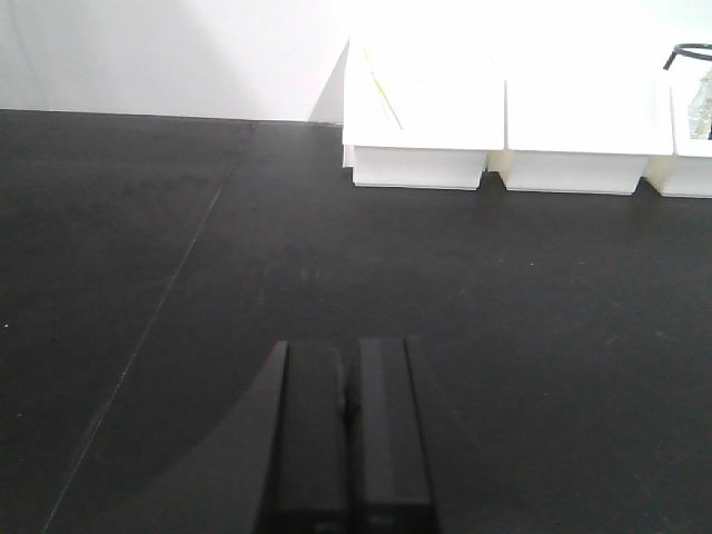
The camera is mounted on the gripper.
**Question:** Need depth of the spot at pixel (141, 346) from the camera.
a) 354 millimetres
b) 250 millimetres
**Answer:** a

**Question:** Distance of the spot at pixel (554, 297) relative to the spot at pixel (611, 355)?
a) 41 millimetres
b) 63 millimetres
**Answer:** b

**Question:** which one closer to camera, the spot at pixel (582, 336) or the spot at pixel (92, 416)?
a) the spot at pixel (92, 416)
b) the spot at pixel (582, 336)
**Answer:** a

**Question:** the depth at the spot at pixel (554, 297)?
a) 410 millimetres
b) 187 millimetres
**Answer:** a

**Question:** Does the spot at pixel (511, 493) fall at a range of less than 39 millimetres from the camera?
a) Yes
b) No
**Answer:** b

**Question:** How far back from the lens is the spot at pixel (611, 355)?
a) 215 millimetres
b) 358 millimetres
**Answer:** b

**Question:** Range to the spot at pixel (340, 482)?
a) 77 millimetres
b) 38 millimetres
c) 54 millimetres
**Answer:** a

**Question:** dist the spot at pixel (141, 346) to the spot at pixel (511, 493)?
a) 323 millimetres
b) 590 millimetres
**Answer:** a

